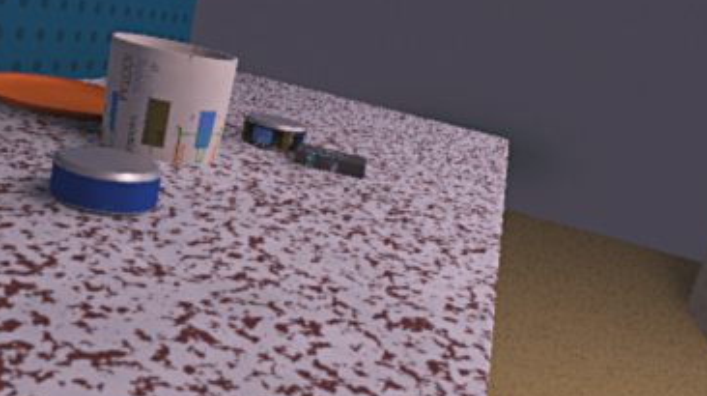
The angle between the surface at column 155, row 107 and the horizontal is 88 deg.
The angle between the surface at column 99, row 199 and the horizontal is 90 deg.
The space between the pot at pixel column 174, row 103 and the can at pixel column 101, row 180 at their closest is 0.124 m.
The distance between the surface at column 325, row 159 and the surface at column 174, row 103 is 0.220 m.
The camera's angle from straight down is 77 deg.
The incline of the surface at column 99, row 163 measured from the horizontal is 2 deg.
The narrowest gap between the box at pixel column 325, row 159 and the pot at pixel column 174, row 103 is 0.102 m.
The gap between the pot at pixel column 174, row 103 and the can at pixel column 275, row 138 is 0.087 m.
